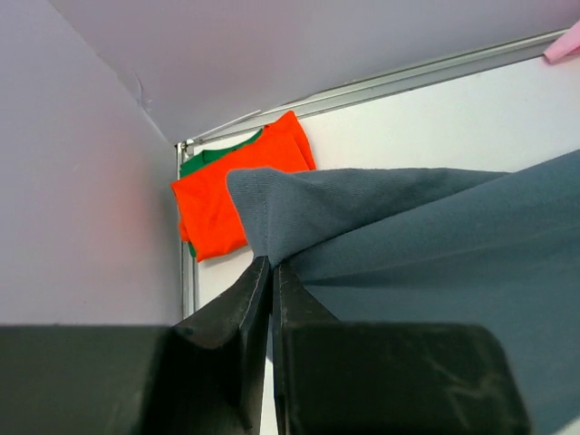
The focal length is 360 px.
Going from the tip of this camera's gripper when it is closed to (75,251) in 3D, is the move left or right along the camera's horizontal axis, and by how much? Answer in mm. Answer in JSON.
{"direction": "left", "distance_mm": 268}

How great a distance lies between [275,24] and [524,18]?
477 mm

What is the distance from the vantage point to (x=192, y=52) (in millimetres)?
620

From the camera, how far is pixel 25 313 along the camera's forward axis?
0.368 meters

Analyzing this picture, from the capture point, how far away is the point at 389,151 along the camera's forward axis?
666mm

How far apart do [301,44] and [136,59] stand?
29.4cm

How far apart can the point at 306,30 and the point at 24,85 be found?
17.21 inches

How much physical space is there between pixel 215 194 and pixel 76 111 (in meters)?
0.248

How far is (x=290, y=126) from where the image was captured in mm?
667

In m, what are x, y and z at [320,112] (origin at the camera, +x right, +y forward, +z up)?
(0.072, 0.741, 0.232)

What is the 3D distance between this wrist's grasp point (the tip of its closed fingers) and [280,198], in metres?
0.027

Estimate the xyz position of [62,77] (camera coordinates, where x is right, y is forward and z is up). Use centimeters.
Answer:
(-32.3, 50.7, 21.1)

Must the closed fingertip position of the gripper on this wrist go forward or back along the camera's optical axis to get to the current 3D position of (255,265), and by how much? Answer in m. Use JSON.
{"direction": "back", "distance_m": 0.020}

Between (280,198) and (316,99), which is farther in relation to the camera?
(316,99)

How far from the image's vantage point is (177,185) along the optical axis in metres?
0.655

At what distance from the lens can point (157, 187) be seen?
2.330 ft

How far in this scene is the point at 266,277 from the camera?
0.386 ft

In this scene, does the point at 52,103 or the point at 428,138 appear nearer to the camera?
the point at 52,103

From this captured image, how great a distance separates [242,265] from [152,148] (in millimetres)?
316

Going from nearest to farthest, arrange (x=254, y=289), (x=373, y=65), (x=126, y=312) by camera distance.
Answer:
(x=254, y=289), (x=126, y=312), (x=373, y=65)

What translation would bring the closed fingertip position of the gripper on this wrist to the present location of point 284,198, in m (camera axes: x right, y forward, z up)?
(0.005, 0.001, 0.027)

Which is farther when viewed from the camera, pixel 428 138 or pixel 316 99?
pixel 316 99

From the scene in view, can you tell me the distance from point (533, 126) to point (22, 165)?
782 mm

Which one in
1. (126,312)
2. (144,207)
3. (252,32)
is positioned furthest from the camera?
(144,207)

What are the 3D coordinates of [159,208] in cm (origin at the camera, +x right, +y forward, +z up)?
(-24.9, 69.3, 2.8)

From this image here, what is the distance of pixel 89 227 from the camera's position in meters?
0.490

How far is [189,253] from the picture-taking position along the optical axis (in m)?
0.689
